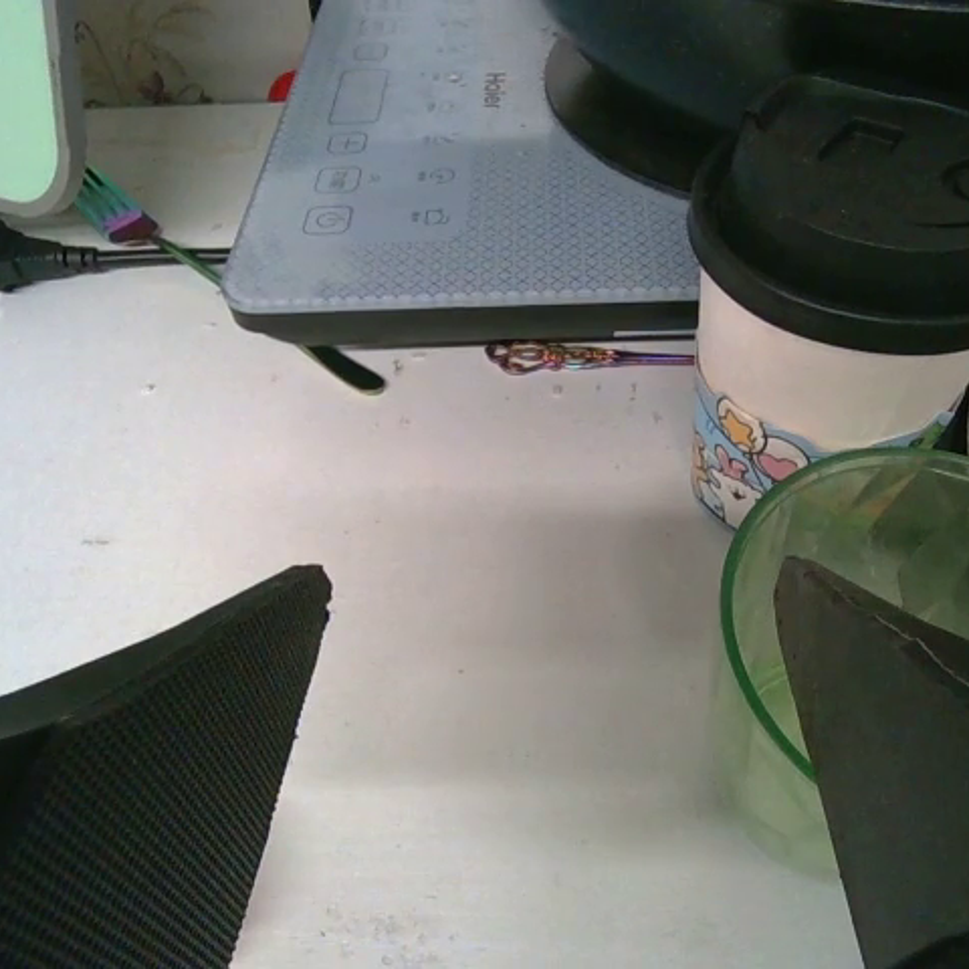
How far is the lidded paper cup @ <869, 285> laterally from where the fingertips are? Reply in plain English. 2.9 inches right to line up with the lidded paper cup @ <869, 285>.
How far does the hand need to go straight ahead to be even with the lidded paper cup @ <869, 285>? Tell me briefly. The lidded paper cup @ <869, 285>: 2.3 inches.
